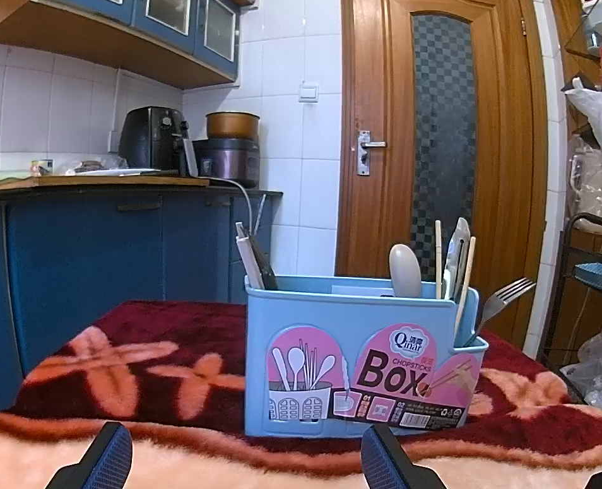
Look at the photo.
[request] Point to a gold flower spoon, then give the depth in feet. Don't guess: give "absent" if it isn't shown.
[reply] absent
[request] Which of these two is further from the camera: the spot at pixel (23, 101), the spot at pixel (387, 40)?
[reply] spot at pixel (387, 40)
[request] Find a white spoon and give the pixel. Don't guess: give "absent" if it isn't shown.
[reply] (406, 271)
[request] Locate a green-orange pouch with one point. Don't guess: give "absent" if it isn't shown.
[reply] absent
